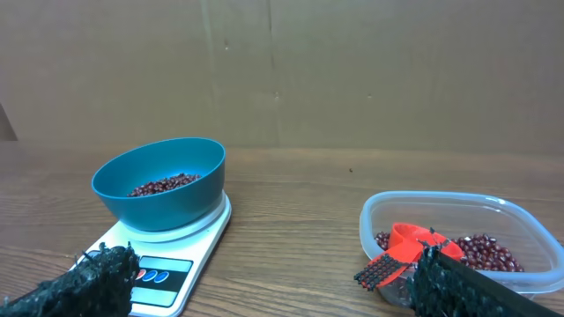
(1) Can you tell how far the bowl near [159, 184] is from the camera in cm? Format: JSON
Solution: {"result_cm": 42.3}
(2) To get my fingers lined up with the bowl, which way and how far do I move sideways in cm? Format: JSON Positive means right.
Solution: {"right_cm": -18.1}
